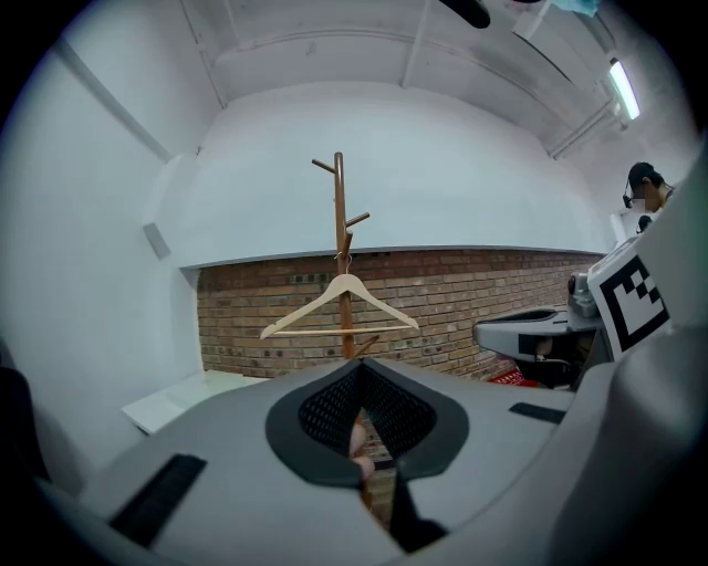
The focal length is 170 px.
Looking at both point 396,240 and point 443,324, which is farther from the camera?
point 443,324

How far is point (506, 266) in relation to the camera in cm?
95.9

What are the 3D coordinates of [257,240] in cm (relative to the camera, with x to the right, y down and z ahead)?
(-50.0, -20.3, 76.3)

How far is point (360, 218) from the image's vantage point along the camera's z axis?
508 millimetres

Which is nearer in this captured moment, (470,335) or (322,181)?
(322,181)

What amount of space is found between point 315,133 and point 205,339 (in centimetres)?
149.1

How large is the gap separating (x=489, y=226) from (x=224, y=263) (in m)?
1.568

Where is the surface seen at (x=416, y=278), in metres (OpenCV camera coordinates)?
(0.342, -0.013, 0.915)

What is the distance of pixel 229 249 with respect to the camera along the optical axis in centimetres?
75.1

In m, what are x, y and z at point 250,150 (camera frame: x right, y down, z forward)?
(-0.681, -0.839, 0.811)

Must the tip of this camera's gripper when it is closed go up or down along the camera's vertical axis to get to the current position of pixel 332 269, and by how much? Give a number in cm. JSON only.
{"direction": "up", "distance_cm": 11.5}

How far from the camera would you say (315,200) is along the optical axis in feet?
2.618

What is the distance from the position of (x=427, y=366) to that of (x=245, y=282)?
1.161 meters

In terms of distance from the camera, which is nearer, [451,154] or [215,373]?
[215,373]

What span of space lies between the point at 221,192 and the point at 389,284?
1140mm

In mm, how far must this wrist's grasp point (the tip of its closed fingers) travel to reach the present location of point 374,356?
831

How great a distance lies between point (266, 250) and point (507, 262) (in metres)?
1.552

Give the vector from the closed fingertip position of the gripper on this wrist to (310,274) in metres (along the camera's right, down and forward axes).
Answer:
(-0.257, -0.085, 0.780)

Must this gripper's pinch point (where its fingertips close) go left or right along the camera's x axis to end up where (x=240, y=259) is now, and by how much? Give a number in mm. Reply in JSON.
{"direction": "left", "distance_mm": 605}

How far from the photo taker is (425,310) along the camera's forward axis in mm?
894

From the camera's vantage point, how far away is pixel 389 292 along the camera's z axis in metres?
0.898

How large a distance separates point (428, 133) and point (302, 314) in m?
1.376

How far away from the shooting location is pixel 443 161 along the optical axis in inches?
34.10

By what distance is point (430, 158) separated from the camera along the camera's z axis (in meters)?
0.864

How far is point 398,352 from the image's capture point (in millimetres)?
860
